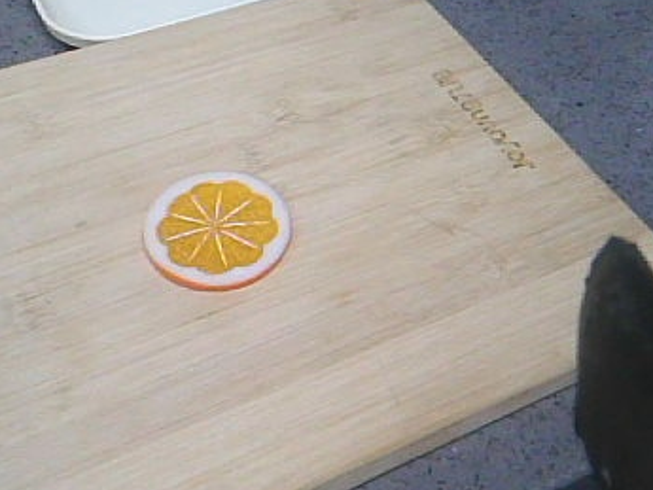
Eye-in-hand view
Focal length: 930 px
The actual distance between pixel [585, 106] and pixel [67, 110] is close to 0.24 metres.
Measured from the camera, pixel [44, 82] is 0.41 metres away.
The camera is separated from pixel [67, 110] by 0.40 metres.
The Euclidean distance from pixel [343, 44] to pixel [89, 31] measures 0.13 metres.
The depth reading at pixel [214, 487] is 0.30 metres.
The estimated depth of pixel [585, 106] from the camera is 0.43 metres.
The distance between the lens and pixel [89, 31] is 0.46 metres.
